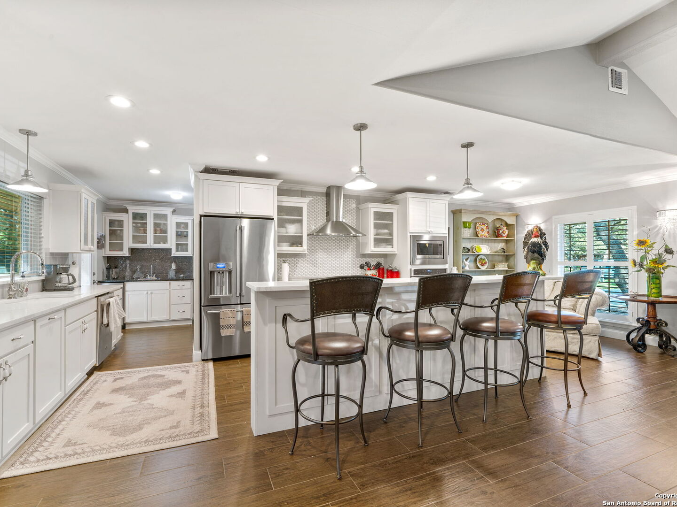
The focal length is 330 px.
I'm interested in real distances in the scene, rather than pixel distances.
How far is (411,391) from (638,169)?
450 cm

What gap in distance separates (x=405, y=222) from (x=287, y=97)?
11.9 ft

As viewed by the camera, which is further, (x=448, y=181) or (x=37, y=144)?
(x=448, y=181)

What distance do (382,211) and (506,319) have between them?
10.8ft

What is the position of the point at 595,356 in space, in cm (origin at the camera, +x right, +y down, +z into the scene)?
(319, 128, 430)

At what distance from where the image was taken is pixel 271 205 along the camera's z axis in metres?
4.63

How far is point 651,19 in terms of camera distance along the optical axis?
2753mm

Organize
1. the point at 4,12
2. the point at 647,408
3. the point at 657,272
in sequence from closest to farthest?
1. the point at 4,12
2. the point at 647,408
3. the point at 657,272

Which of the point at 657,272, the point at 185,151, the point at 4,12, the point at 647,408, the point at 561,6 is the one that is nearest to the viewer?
the point at 4,12

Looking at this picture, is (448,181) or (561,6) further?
(448,181)

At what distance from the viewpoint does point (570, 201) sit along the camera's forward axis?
636 centimetres

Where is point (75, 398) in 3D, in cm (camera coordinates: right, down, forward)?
(-235, 130, 287)

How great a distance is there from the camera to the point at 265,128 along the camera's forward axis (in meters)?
3.07

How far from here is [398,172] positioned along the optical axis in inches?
188

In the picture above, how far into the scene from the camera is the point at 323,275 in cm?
554

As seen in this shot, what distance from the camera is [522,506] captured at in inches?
66.4

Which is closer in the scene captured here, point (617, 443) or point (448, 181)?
point (617, 443)

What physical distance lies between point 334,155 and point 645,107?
11.0 feet

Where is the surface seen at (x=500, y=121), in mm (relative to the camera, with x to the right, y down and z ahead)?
(1415, -1162, 2989)

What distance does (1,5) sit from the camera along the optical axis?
5.01 feet

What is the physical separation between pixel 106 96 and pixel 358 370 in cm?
281

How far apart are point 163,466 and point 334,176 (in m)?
3.92

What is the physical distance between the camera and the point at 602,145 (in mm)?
3641
